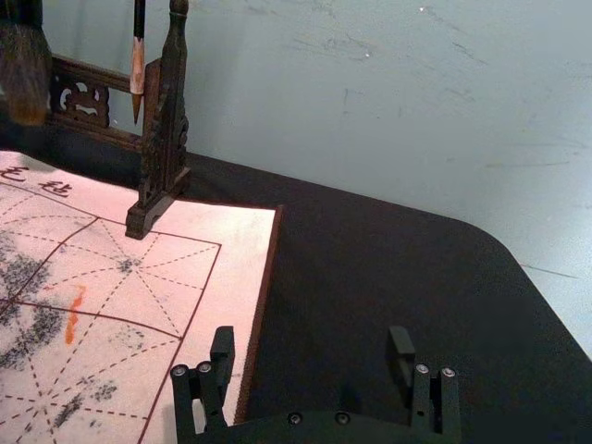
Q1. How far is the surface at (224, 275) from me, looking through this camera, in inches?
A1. 10.7 inches or so.

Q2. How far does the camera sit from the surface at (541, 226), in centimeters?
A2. About 44.7 centimeters from the camera.

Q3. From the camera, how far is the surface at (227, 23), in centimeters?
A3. Close to 36.2 centimeters.

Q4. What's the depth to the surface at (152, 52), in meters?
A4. 0.383 meters or so.

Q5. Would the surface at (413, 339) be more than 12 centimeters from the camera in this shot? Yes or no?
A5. yes

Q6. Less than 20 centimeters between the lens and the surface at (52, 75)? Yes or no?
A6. no

